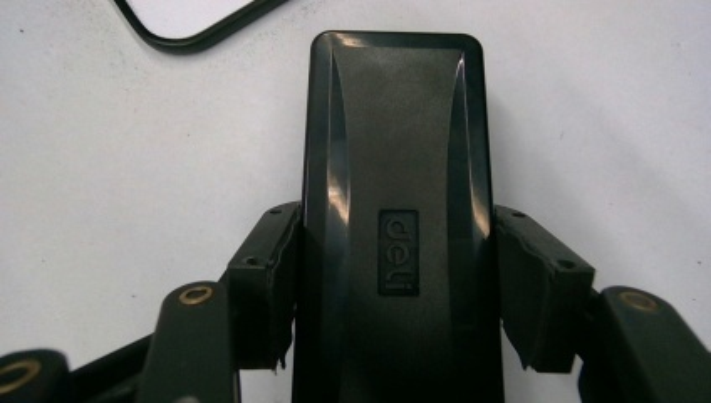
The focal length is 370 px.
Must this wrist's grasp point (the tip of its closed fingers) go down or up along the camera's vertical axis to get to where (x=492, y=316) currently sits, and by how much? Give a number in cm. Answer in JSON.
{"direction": "down", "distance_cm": 1.8}

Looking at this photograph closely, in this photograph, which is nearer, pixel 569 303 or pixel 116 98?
pixel 569 303

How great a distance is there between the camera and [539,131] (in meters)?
0.123

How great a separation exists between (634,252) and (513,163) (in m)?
0.046

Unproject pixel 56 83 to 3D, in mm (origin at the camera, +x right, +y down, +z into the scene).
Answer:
(-111, -44, 134)

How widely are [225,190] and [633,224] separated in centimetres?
13.4

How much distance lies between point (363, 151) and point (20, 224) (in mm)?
124

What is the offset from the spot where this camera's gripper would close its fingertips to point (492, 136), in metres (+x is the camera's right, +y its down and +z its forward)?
(0.038, -0.028, 0.012)

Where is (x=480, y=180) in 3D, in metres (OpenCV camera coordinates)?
(0.028, -0.005, 0.083)

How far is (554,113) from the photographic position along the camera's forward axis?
12.5cm

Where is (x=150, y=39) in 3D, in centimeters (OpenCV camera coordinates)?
(-7.4, -5.9, 13.1)

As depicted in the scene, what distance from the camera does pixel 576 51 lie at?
0.130 m

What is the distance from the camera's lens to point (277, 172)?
0.124m

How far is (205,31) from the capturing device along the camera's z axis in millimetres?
131

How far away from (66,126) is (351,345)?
13.0 centimetres

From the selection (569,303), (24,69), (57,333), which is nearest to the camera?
(569,303)

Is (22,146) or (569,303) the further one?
(22,146)

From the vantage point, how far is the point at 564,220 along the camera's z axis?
0.117 metres

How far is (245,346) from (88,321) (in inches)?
3.29

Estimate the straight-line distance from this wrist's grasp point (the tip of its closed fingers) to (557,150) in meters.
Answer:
0.065

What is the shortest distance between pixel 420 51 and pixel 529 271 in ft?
0.183

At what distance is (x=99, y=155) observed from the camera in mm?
127

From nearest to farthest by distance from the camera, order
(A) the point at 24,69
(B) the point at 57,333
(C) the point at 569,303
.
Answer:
(C) the point at 569,303
(B) the point at 57,333
(A) the point at 24,69

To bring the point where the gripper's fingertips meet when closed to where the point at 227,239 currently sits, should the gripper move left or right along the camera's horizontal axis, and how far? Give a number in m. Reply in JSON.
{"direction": "left", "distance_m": 0.051}

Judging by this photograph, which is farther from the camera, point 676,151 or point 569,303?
point 676,151

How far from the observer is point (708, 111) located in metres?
0.124

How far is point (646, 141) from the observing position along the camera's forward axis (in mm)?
122
